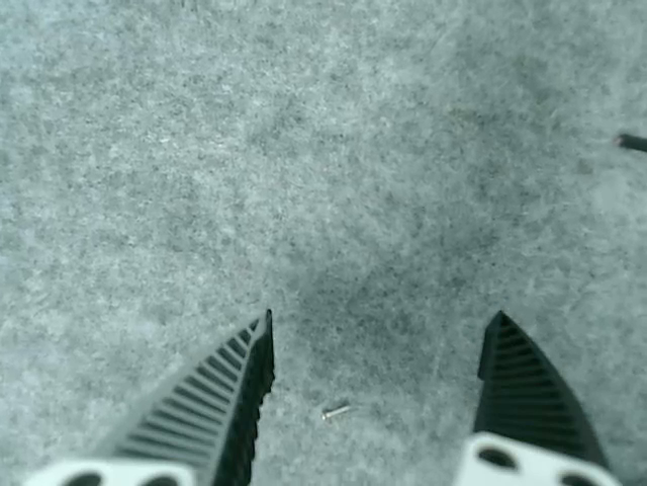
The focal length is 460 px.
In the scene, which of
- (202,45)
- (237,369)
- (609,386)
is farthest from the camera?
(609,386)

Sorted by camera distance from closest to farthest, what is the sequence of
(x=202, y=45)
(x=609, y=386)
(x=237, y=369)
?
1. (x=237, y=369)
2. (x=202, y=45)
3. (x=609, y=386)

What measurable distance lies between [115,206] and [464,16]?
10.9 centimetres

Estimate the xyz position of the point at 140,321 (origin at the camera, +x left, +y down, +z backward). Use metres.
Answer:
(0.053, 0.024, -0.135)

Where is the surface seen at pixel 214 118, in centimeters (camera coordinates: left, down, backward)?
(2.9, -3.3, -12.6)

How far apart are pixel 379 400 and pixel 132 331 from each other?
7.7 centimetres

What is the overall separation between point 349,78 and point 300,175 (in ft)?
0.096

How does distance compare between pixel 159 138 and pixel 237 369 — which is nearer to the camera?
pixel 237 369

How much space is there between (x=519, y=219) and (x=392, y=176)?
0.039 m

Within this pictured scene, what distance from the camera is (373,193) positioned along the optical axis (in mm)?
130

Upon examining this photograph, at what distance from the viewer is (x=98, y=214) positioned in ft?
0.426

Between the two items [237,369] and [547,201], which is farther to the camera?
[547,201]

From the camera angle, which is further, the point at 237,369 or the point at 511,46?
the point at 511,46

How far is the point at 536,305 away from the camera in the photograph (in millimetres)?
138

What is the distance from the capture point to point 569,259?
13.6 centimetres

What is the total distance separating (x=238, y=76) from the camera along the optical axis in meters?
0.124

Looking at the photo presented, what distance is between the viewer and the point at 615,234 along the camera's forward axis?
135mm

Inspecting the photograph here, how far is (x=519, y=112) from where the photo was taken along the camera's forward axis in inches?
5.04

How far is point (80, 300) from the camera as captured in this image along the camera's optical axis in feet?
0.439

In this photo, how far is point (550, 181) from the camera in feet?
0.432

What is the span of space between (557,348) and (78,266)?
14.5cm

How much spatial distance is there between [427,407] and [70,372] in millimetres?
109

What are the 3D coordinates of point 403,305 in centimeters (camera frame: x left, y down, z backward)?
(-2.5, 1.9, -13.6)
